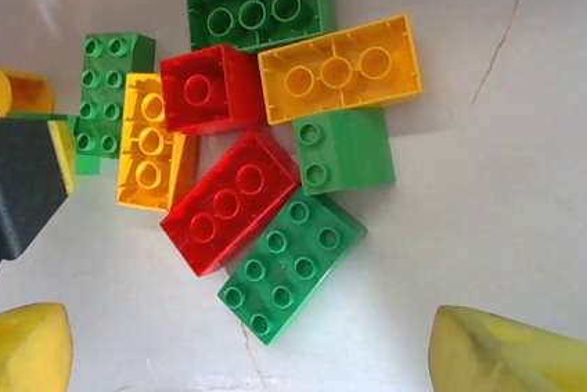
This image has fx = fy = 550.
Query: Suppose you tipped the photo onto its side so its top edge faced right. Which of the long red brick near (229, 200) or the green eight-stud brick near (291, 265) would sit nearer the right edge?
Result: the long red brick
Query: Switching this landscape shot to portrait by rotating it 90 degrees to the left, is the square red brick near (206, 90) below or above the orange-yellow brick near (342, 68)?
Result: below
Query: Which one, the square red brick near (206, 90) or the orange-yellow brick near (342, 68), is not the rightmost of the two?
Result: the square red brick
